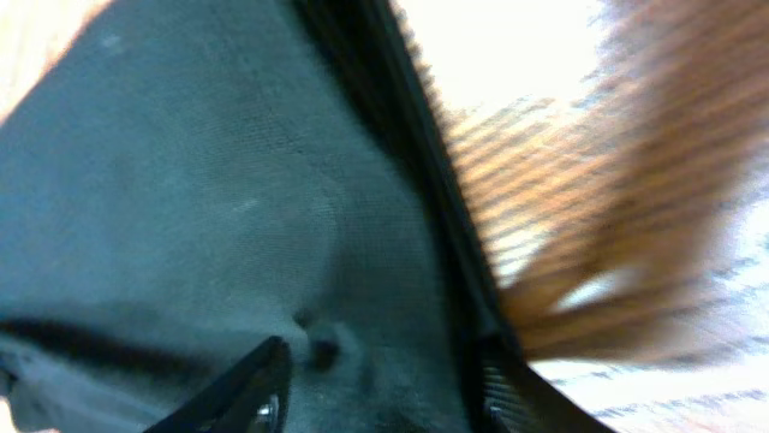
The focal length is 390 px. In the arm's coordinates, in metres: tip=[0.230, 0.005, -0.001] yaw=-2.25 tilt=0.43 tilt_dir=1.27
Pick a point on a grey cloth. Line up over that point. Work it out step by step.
Grey cloth: at (214, 224)
Going straight down, the gripper lands at: (382, 354)
Error right in the picture ≈ -0.051 m
Error up in the picture ≈ 0.022 m
Picture right, in the arm's axes = (cos(yaw), sin(yaw)) = (cos(-2.25), sin(-2.25)) = (-0.628, -0.778)
Picture up, in the arm's axes = (-sin(yaw), cos(yaw)) = (0.778, -0.628)
Move = error right × picture right + error up × picture up = -0.051 × (-0.628, -0.778) + 0.022 × (0.778, -0.628) = (0.049, 0.026) m
Target = tip + move = (0.230, 0.005) + (0.049, 0.026) = (0.279, 0.031) m
Distance to move = √(0.049² + 0.026²) = 0.055 m
Lined up to begin with (within 0.02 m)? 0.055 ≥ 0.02, so no
